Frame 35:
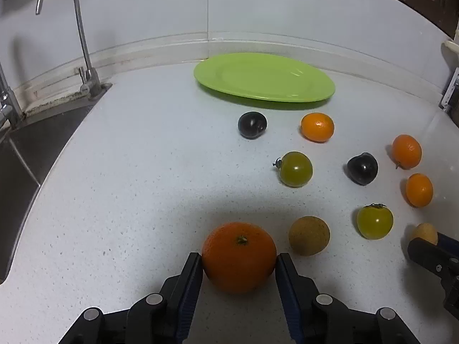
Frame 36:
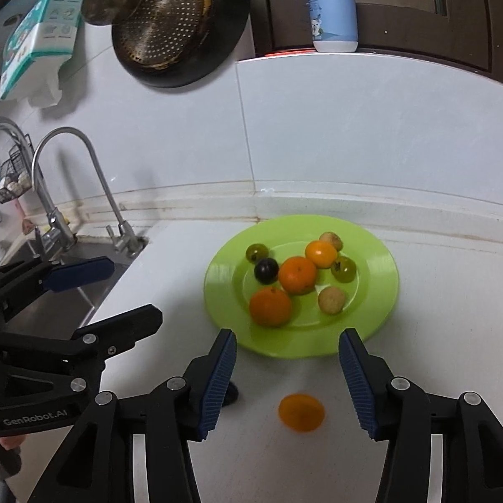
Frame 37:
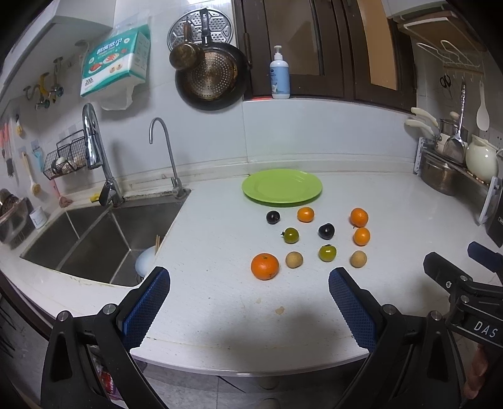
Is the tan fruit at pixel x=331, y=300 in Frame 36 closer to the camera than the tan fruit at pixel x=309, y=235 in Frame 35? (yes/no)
no

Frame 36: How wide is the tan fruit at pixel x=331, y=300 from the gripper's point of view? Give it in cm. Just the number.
2.9

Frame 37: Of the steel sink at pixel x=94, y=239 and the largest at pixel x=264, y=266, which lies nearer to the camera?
largest

